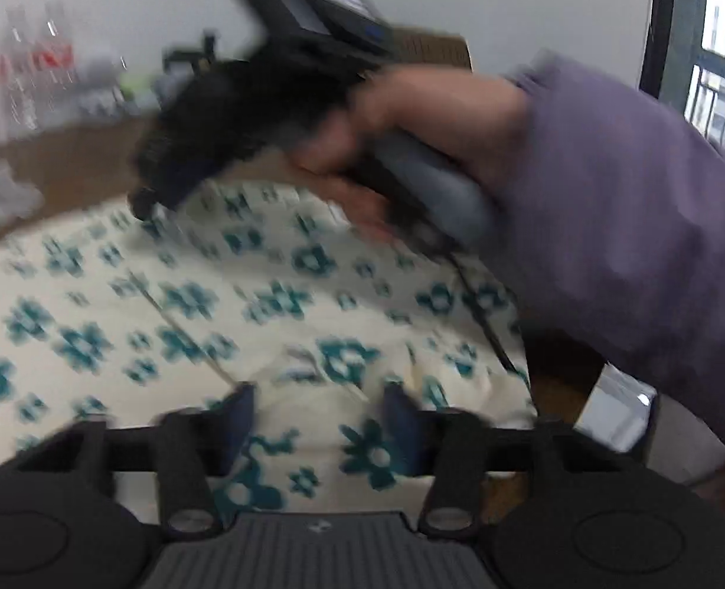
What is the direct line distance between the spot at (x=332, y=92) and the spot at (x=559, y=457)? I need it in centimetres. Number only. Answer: 17.1
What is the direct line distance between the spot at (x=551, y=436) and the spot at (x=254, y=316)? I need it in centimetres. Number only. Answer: 18.3
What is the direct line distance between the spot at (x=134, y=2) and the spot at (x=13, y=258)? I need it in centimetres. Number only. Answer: 58.4
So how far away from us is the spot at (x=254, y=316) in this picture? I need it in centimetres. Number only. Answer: 23.7
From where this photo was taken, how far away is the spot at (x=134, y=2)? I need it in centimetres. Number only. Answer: 55.5
